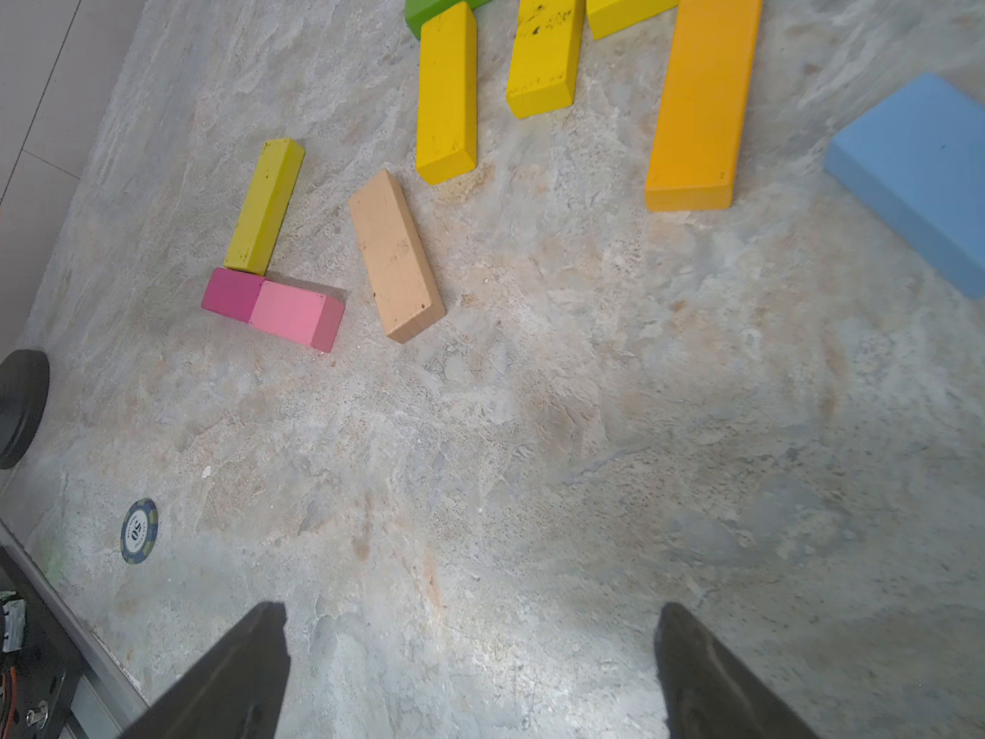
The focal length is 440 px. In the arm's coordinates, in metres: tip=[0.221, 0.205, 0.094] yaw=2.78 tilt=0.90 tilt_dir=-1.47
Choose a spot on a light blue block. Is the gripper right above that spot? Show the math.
Light blue block: at (963, 185)
Going straight down, the gripper lands at: (577, 579)
Gap right in the picture ~ 0.122 m
Gap up in the picture ~ 0.104 m
Picture right, in the arm's axes = (cos(yaw), sin(yaw)) = (cos(2.78), sin(2.78)) = (-0.935, 0.354)
Picture up, in the arm's axes = (-sin(yaw), cos(yaw)) = (-0.354, -0.935)
Move = gap right * picture right + gap up * picture up = 0.122 * (-0.935, 0.354) + 0.104 * (-0.354, -0.935) = (-0.151, -0.054) m
Target = tip + move = (0.221, 0.205) + (-0.151, -0.054) = (0.070, 0.151) m
Distance to move = sqrt((-0.151)**2 + (-0.054)**2) = 0.160 m
Lined up (within 0.02 m)? 0.160 >= 0.02, so no
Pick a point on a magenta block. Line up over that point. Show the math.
Magenta block: at (231, 292)
Going straight down, the gripper lands at: (577, 579)
Gap right in the picture ~ -0.214 m
Gap up in the picture ~ 0.151 m
Picture right, in the arm's axes = (cos(yaw), sin(yaw)) = (cos(2.78), sin(2.78)) = (-0.935, 0.354)
Picture up, in the arm's axes = (-sin(yaw), cos(yaw)) = (-0.354, -0.935)
Move = gap right * picture right + gap up * picture up = -0.214 * (-0.935, 0.354) + 0.151 * (-0.354, -0.935) = (0.147, -0.217) m
Target = tip + move = (0.221, 0.205) + (0.147, -0.217) = (0.368, -0.012) m
Distance to move = sqrt(0.147**2 + (-0.217)**2) = 0.262 m
Lined up to begin with (within 0.02 m)? 0.262 >= 0.02, so no
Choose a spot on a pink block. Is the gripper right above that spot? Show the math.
Pink block: at (299, 315)
Going straight down, the gripper lands at: (577, 579)
Gap right in the picture ~ -0.148 m
Gap up in the picture ~ 0.123 m
Picture right, in the arm's axes = (cos(yaw), sin(yaw)) = (cos(2.78), sin(2.78)) = (-0.935, 0.354)
Picture up, in the arm's axes = (-sin(yaw), cos(yaw)) = (-0.354, -0.935)
Move = gap right * picture right + gap up * picture up = -0.148 * (-0.935, 0.354) + 0.123 * (-0.354, -0.935) = (0.095, -0.167) m
Target = tip + move = (0.221, 0.205) + (0.095, -0.167) = (0.316, 0.038) m
Distance to move = sqrt(0.095**2 + (-0.167)**2) = 0.192 m
Lined up (within 0.02 m)? 0.192 >= 0.02, so no
